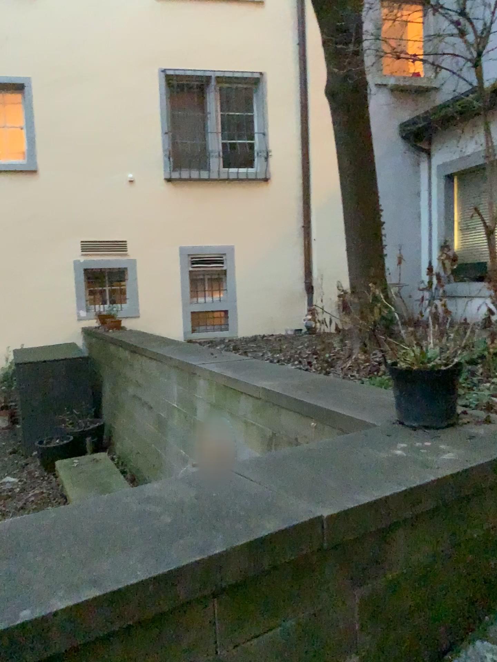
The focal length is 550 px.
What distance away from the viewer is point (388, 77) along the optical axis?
13.5 feet

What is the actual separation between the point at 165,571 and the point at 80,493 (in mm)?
3906

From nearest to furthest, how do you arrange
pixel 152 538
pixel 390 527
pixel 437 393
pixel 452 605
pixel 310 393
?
pixel 152 538 → pixel 390 527 → pixel 452 605 → pixel 437 393 → pixel 310 393

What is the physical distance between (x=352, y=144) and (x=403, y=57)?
0.80 metres

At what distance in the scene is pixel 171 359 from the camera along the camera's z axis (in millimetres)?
4273

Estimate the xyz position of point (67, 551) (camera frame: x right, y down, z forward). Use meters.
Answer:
(-0.38, 0.47, 1.14)

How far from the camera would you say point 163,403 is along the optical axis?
4434 millimetres

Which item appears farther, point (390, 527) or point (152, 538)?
point (390, 527)

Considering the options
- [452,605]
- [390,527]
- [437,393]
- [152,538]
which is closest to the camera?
[152,538]

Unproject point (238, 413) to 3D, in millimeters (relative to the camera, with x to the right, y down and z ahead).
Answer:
(-55, 531, 3240)

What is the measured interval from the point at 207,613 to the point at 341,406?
4.69 feet

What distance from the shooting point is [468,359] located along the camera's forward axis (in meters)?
1.99

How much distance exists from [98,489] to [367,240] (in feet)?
10.3

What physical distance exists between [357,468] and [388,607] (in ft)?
1.20

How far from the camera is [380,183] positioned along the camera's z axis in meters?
4.64

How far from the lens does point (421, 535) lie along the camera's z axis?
4.96 feet

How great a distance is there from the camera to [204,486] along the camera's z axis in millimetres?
1476

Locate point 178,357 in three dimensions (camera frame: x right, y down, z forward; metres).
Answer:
(-0.52, 0.25, 4.19)

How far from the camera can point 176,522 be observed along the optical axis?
1254mm

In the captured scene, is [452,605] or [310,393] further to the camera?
[310,393]

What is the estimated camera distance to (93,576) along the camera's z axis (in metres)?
1.04

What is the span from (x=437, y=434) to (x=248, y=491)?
80 centimetres
